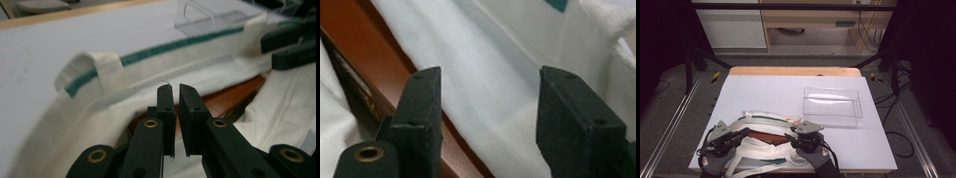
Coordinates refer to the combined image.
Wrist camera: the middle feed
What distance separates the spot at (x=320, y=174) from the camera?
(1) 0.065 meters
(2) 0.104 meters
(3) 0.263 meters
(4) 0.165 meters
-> (4) 0.165 meters
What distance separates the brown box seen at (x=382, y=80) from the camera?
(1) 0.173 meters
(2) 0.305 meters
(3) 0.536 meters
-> (1) 0.173 meters
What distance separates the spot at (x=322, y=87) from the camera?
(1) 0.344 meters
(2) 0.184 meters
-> (2) 0.184 meters
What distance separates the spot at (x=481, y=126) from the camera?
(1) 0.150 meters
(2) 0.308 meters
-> (1) 0.150 meters
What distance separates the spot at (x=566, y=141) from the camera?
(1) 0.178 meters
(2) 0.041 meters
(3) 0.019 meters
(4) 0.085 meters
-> (4) 0.085 meters
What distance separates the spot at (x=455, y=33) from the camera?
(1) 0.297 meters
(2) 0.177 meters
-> (2) 0.177 meters
